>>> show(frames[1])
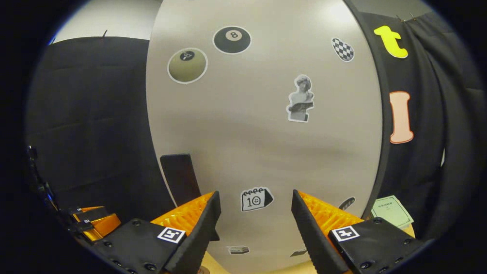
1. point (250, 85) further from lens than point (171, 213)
yes
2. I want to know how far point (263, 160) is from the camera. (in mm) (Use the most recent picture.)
176 mm
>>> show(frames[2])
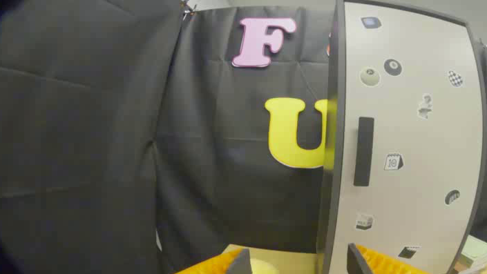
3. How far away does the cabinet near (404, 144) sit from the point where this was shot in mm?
369 mm
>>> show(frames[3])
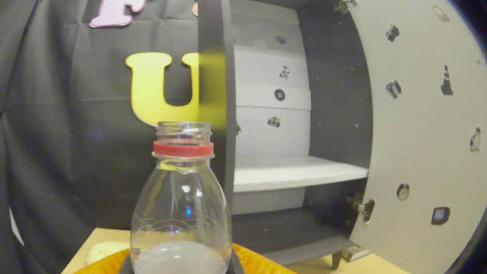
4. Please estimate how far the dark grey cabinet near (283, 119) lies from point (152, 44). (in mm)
577 mm
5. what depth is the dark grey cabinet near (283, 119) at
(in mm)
702 mm
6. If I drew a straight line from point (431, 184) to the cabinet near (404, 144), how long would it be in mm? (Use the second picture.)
138 mm
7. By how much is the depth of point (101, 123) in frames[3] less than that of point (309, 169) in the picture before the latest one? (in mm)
232 mm
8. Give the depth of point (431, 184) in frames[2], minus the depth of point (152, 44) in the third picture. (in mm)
-360 mm
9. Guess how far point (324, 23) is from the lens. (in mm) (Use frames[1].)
160 mm
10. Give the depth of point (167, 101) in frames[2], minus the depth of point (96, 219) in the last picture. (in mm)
396 mm
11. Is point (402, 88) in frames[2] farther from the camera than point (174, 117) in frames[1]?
yes
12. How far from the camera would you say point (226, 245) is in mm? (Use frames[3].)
105 mm
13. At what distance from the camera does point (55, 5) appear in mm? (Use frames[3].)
512 mm
